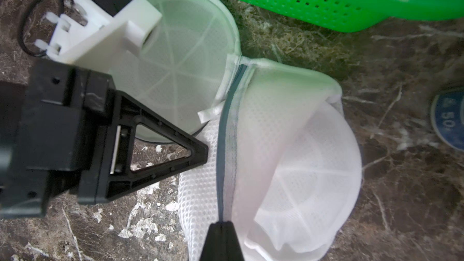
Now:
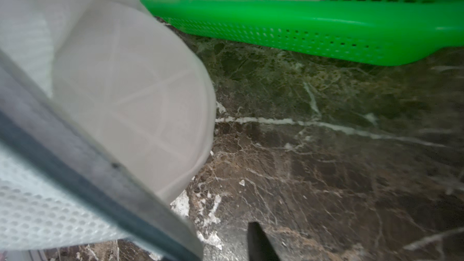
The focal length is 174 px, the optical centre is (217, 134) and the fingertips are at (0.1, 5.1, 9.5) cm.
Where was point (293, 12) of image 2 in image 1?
out of view
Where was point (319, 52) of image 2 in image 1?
[289, 12]
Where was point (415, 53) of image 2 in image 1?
[368, 21]
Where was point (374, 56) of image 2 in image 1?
[338, 22]
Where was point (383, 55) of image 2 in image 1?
[346, 22]
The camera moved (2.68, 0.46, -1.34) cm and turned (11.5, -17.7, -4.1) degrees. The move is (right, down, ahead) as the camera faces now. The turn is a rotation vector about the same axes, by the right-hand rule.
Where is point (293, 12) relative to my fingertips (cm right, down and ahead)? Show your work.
Match in image 1: out of view, so can't triangulate
Depth by eye: about 10.1 cm
Right of the camera: about 4.4 cm
Down from the camera: about -6.6 cm
From the fingertips = (right, down, depth) - fingertips = (4.4, -6.6, 10.1) - (0.1, 5.1, 9.5) = (4.3, -11.7, 0.6) cm
Is that point where the fingertips would close? no
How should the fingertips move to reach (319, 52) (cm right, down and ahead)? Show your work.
Match in image 1: (289, 12)
Lens distortion: small
Without the rotation = (289, 12) rotated by (-11.5, 17.7, 4.1) degrees = (358, 48)
Shift in x = 358 - 319 = 39 px
Pixels from centre = 358 - 217 = 141 px
Depth = (focal length * move right - pixels from centre * move ahead) / shift = (174 * 2.68 - 141 * (-1.34)) / 39 = (466.32 - (-188.94)) / 39 = 655.26 / 39 = 16.8 cm
Right of the camera: about 9.9 cm
Down from the camera: about -7.4 cm
From the fingertips = (right, down, depth) - fingertips = (9.9, -7.4, 16.8) - (0.1, 5.1, 9.5) = (9.8, -12.5, 7.3) cm
Is that point where the fingertips would close? no
